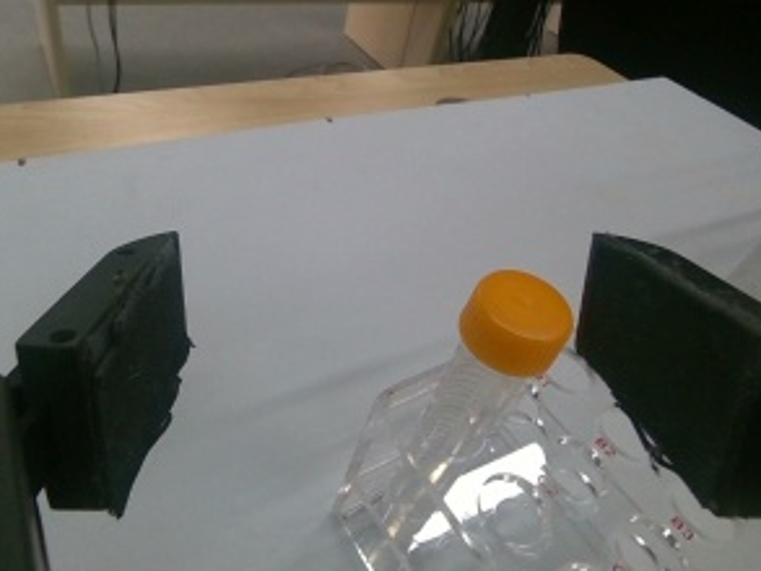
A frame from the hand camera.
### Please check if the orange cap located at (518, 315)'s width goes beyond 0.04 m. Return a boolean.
False

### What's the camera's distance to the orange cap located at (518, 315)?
Around 4.4 in

